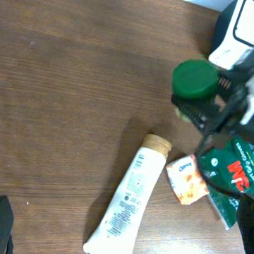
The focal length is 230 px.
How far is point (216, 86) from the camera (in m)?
0.33
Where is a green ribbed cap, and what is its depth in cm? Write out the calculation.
Pixel: (195, 79)
Edges: (171, 79), (218, 79)
Size in the image = 218 - 171 = 47 px
True size ≈ 6.6 cm
Depth = focal length · true size / size in the image = 230 · 6.6 / 47 = 32.3 cm
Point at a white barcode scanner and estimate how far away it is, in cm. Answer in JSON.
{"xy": [243, 29], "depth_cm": 43.3}
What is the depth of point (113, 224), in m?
0.34
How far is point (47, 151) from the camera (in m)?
0.36
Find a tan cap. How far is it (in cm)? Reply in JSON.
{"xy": [157, 144], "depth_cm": 37.0}
